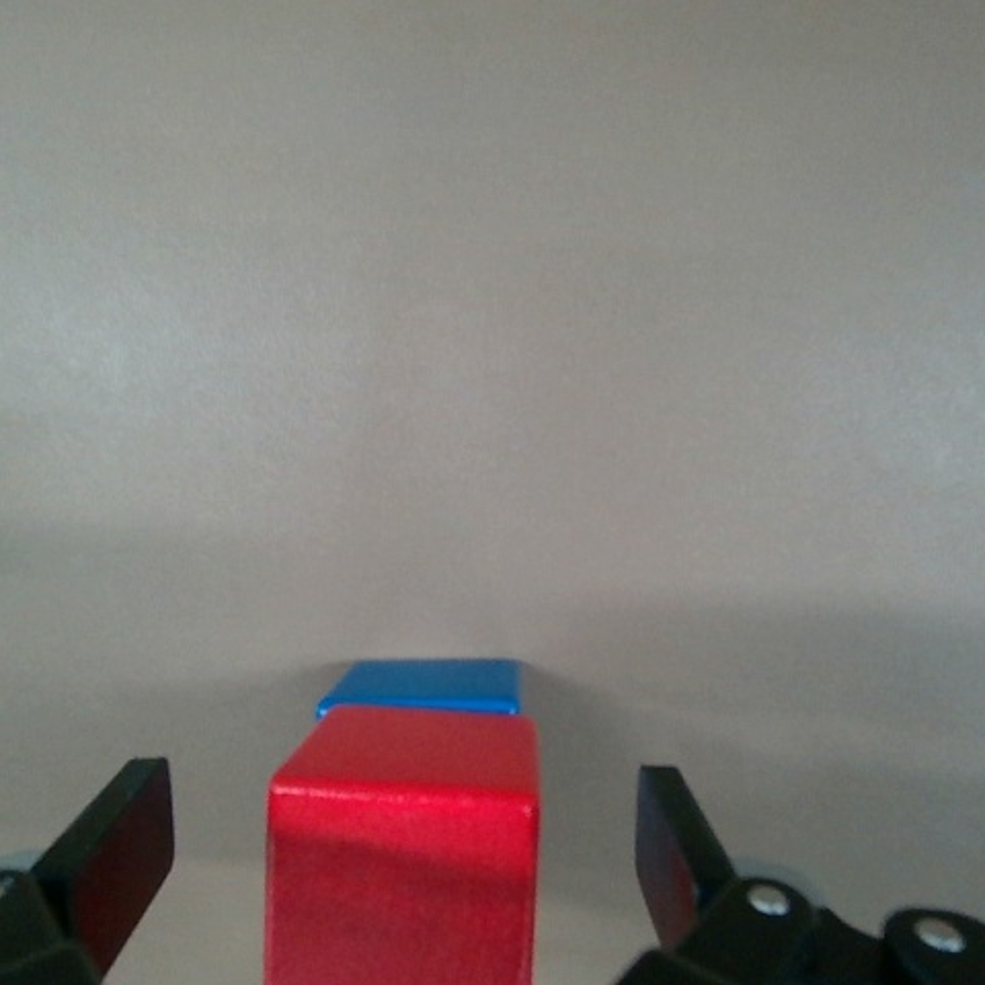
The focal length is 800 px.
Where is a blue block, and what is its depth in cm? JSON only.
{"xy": [444, 686], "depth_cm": 21.2}
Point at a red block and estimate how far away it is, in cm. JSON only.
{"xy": [403, 809], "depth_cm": 14.0}
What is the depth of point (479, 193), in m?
0.237
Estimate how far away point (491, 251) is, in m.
0.237
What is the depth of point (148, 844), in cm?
13.9
